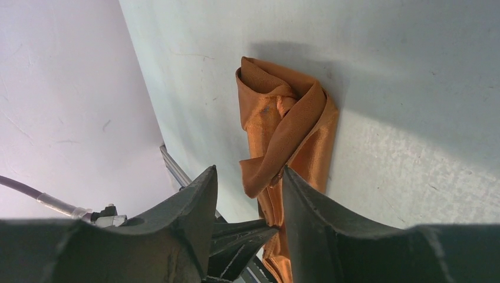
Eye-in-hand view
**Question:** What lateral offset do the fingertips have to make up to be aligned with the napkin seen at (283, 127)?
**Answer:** Right 2.1cm

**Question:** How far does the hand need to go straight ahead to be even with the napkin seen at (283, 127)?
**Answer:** ~2.6cm

